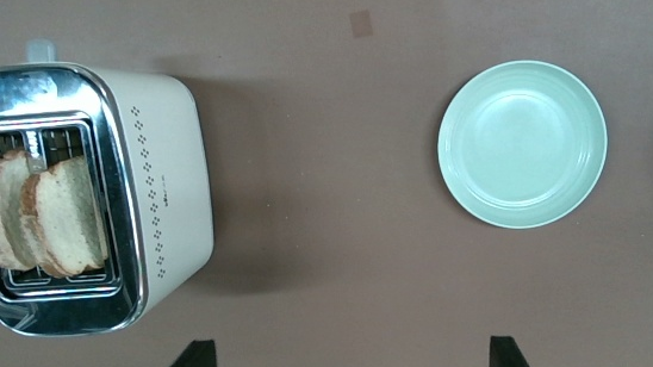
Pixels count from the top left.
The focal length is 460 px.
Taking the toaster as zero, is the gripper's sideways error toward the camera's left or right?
right
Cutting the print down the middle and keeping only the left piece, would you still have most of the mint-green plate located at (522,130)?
no
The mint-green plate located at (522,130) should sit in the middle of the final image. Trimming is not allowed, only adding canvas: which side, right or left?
right
